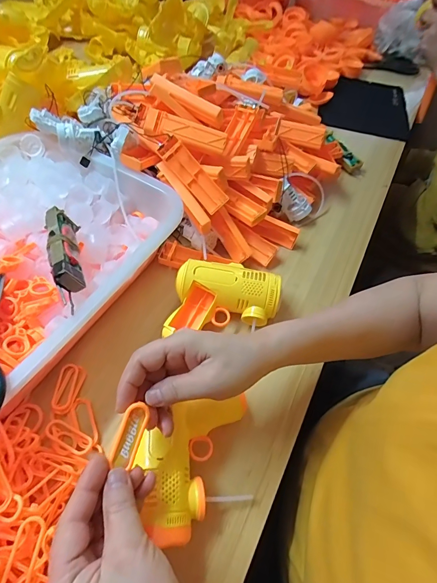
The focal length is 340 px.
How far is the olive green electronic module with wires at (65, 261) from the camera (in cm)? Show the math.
Endpoints: (60, 209), (72, 315)
True size: about 11.3 cm
Size in the image = sqrt((72 - 60)^2 + (315 - 209)^2) = 107 px
Depth = focal length * true size / size in the image = 340 * 11.3 / 107 = 35.9 cm
